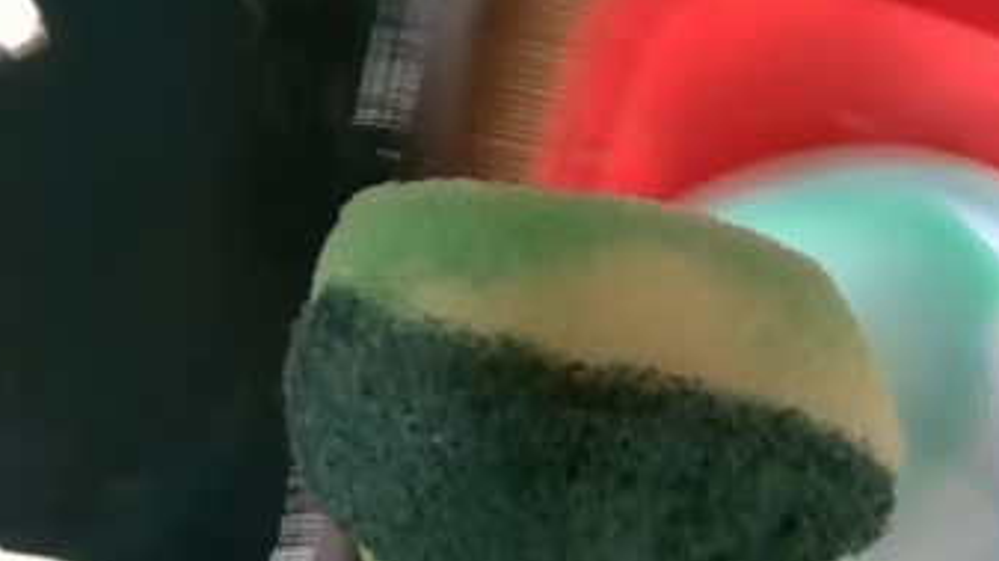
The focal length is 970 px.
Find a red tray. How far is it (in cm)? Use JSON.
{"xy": [804, 25], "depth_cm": 22.9}
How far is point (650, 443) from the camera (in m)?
0.076
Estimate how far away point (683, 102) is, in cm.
22.9
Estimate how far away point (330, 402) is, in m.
0.080
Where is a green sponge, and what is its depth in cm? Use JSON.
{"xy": [594, 431], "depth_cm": 7.5}
